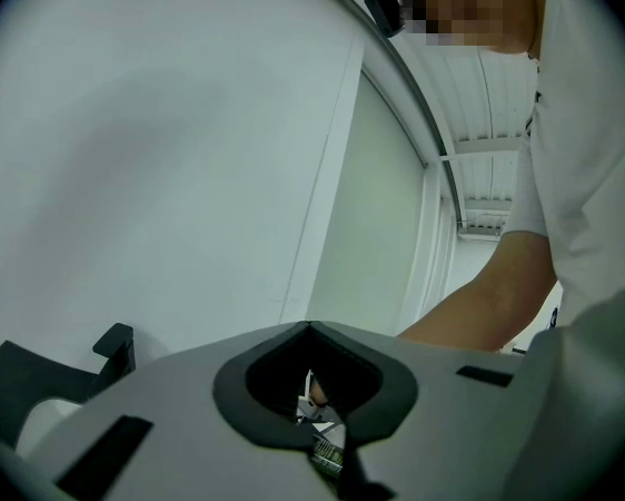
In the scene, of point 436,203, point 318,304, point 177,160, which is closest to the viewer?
point 177,160

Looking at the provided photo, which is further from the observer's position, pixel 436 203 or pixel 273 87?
pixel 436 203

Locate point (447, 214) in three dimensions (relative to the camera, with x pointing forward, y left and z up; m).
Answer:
(2.313, -2.234, 0.570)

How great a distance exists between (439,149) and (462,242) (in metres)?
3.329

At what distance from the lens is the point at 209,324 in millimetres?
346

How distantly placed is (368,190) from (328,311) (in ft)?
2.449

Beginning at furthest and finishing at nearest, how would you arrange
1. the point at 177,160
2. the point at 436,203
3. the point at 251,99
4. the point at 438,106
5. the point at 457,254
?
the point at 457,254 > the point at 436,203 > the point at 438,106 > the point at 251,99 > the point at 177,160

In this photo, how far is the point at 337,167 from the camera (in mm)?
535

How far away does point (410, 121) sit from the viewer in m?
1.225

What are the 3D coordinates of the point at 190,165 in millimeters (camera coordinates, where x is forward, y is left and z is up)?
(278, 255, 176)

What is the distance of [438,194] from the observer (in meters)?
1.680

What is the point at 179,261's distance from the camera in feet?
0.965

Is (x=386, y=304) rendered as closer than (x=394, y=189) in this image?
No

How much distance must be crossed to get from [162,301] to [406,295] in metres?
2.007

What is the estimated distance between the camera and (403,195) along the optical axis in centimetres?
134.7

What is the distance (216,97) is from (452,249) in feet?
12.759

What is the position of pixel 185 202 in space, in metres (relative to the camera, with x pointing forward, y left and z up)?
(0.285, 0.262, 0.097)

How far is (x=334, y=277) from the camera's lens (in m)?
0.856

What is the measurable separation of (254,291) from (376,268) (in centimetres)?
94.7

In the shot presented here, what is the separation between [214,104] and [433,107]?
1.859m

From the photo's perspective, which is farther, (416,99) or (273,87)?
(416,99)

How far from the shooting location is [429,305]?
2.281m

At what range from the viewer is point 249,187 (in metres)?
0.368
